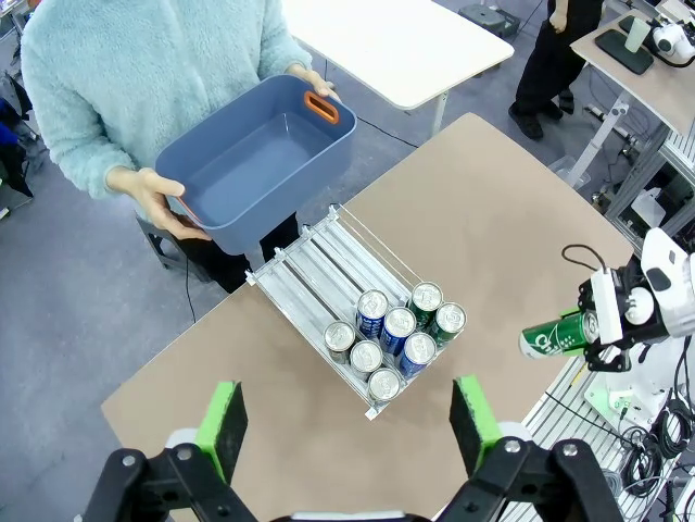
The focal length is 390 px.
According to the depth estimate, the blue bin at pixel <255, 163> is 64.8cm from the camera.
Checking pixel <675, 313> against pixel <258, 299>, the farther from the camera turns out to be pixel <258, 299>.
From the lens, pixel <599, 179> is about 206.1cm away.
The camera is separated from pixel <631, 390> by 72.4cm.
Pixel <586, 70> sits 255.6cm from the camera.
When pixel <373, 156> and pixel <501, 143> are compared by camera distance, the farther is pixel <373, 156>.
